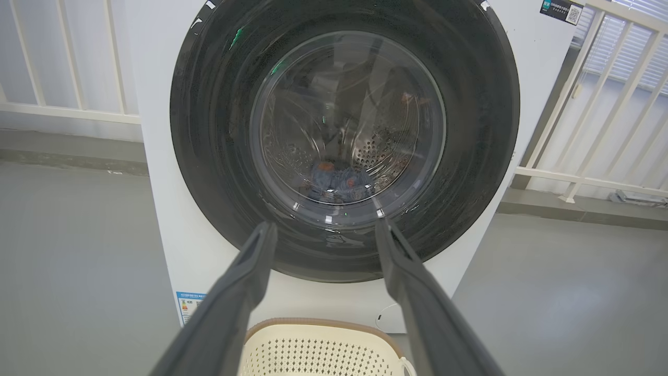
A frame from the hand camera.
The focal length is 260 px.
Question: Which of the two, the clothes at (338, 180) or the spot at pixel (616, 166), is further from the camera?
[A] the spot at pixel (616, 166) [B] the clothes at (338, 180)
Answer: [A] the spot at pixel (616, 166)

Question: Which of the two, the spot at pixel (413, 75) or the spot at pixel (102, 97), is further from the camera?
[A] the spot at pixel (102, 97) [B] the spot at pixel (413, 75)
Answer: [A] the spot at pixel (102, 97)

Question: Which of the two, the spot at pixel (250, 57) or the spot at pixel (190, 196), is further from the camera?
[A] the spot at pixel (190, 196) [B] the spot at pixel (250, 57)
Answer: [A] the spot at pixel (190, 196)

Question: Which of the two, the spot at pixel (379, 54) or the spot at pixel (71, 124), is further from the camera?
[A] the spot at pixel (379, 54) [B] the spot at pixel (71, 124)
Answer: [B] the spot at pixel (71, 124)

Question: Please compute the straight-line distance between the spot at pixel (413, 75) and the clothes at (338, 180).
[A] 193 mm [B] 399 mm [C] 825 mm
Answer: [A] 193 mm

